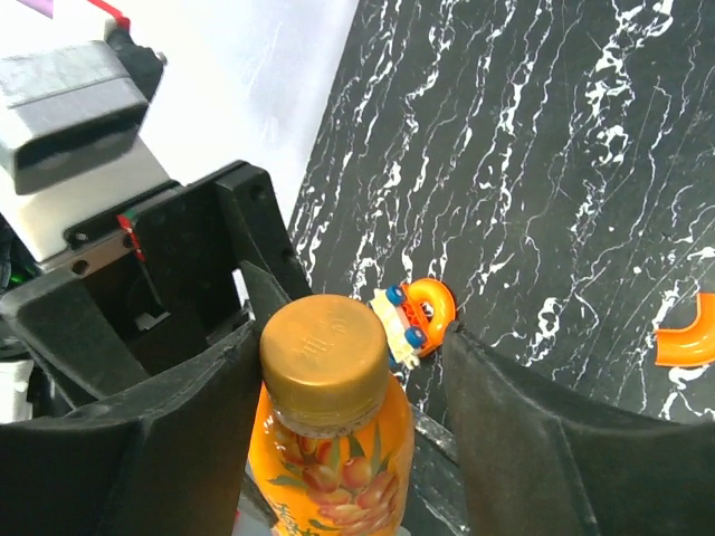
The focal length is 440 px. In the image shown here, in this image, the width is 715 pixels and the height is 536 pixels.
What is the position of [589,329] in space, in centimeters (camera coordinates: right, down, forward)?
(23.5, 5.9, 44.3)

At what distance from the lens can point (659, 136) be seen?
16.59 inches

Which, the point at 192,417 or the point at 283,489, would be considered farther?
the point at 283,489

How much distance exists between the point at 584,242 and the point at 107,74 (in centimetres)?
45.5

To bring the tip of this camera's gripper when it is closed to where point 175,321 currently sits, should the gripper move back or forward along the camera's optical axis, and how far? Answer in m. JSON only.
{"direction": "forward", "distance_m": 0.041}

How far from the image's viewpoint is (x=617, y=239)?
1.430 ft

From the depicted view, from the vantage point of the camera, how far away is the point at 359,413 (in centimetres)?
12.8

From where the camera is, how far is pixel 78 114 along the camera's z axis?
0.404ft

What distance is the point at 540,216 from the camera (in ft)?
1.631

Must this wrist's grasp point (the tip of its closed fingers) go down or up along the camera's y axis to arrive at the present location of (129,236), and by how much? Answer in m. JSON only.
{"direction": "up", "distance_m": 0.034}

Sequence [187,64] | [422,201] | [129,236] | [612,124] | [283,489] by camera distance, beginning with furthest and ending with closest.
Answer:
1. [187,64]
2. [422,201]
3. [612,124]
4. [129,236]
5. [283,489]

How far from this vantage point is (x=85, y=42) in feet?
0.418

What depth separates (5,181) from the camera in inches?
5.39

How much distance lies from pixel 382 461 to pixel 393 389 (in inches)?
0.91

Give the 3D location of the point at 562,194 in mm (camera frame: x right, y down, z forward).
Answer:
(227, -86, 483)

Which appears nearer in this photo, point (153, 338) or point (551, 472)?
point (551, 472)

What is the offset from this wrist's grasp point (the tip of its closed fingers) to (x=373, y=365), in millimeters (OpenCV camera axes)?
(6, 7, -24)

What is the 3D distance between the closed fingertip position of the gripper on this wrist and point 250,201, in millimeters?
74

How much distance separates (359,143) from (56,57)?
64.8 centimetres

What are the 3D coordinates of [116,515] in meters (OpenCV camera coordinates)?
(-0.035, 0.035, 0.062)

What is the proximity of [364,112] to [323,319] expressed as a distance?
67.4 cm

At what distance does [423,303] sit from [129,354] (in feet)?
1.530

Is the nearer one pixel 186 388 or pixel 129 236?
pixel 186 388

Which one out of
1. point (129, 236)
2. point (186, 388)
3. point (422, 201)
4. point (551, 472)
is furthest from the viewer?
point (422, 201)

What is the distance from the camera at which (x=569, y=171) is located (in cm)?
48.0

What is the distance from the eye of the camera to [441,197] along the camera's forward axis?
1.976ft

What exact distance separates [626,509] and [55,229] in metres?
0.174
